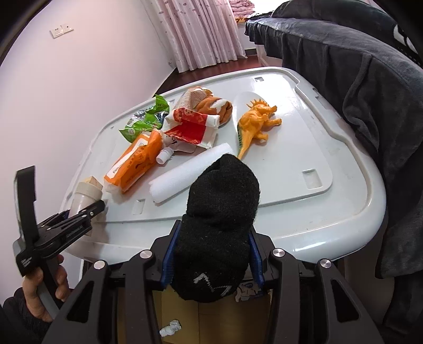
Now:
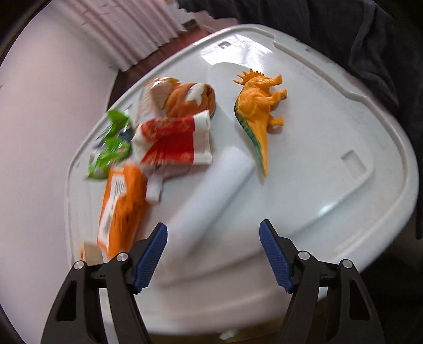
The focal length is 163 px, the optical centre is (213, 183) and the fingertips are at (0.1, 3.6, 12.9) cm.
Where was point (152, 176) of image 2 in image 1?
[167, 147]
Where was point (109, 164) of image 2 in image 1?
[141, 130]
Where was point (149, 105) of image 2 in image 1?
[185, 102]
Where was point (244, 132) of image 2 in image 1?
[237, 137]
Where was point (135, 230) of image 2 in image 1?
[137, 178]
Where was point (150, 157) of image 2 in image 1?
[172, 132]
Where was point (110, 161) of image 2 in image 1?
[143, 128]
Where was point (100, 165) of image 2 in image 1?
[135, 128]
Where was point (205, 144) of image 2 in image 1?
[211, 139]
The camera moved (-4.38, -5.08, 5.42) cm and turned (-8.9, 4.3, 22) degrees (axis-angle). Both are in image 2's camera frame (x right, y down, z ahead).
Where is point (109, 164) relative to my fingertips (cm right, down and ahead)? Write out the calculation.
In image 1: (141, 130)
Lens distortion: noticeable, but triangulation still works here
Without the rotation = (141, 130) rotated by (8.9, -4.3, -22) degrees = (100, 135)
Disparity in y = 135 - 164 = -29 px
Pixels from centre = 135 - 183 = -48 px
Depth = (focal length · move down - pixels from centre · move ahead) / disparity = (163 · (-5.08) - (-48) · 5.42) / (-29) = (-828.04 - (-260.16)) / (-29) = -567.88 / (-29) = 19.6 cm
Right of the camera ≈ -14.8 cm
Down from the camera ≈ -2.6 cm
Offset = (right, down, depth) - fingertips = (-14.8, -2.6, 19.6) - (0.1, 3.6, 12.9) = (-14.9, -6.2, 6.7) cm
Would closing now pinch that exact spot? no
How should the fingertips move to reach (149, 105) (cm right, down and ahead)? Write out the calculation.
In image 1: (185, 102)
Lens distortion: noticeable, but triangulation still works here
Without the rotation = (185, 102) rotated by (8.9, -4.3, -22) degrees = (132, 87)
Disparity in y = 87 - 105 = -18 px
Pixels from centre = 87 - 183 = -96 px
Depth = (focal length · move down - pixels from centre · move ahead) / disparity = (163 · (-5.08) - (-96) · 5.42) / (-18) = (-828.04 - (-520.32)) / (-18) = -307.72 / (-18) = 17.1 cm
Right of the camera ≈ -7.8 cm
Down from the camera ≈ -9.4 cm
Offset = (right, down, depth) - fingertips = (-7.8, -9.4, 17.1) - (0.1, 3.6, 12.9) = (-7.9, -13.0, 4.2) cm
Would closing now pinch that exact spot? no
